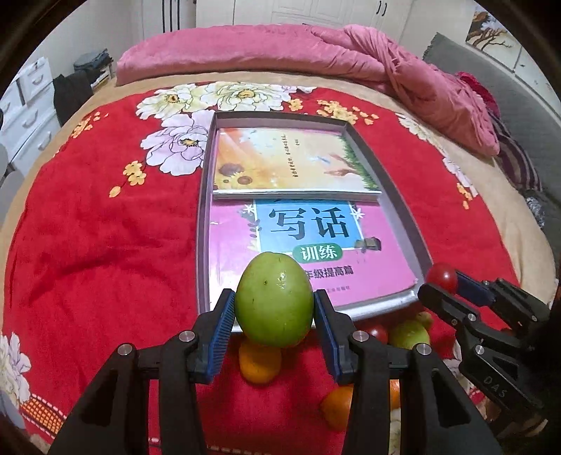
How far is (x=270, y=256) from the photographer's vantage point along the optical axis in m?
0.118

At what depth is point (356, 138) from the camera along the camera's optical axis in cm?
30.7

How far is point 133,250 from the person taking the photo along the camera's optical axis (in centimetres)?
18.6

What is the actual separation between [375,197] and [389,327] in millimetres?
161

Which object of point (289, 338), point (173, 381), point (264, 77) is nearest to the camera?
point (173, 381)

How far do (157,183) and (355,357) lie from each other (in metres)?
0.254

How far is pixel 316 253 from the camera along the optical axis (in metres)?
0.209

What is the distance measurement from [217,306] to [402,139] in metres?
0.450

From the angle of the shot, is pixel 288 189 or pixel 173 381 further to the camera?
pixel 288 189

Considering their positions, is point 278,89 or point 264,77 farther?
point 264,77

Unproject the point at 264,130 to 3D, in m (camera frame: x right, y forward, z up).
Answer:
(-0.018, 0.298, 0.166)

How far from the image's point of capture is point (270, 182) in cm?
23.5

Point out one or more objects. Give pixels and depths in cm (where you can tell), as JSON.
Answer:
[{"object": "rolled pink quilt", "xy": [316, 53]}, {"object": "red tomato", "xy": [377, 333]}, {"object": "grey tray", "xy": [396, 196], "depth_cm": 23.9}, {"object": "big green fruit", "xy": [274, 299], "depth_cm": 10.2}]

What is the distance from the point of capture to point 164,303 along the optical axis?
16.6 cm

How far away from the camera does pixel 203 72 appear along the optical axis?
465mm

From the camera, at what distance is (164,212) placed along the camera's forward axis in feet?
0.680

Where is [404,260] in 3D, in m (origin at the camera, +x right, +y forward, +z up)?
(0.149, 0.220, -0.025)

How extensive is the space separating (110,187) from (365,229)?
1.044 ft
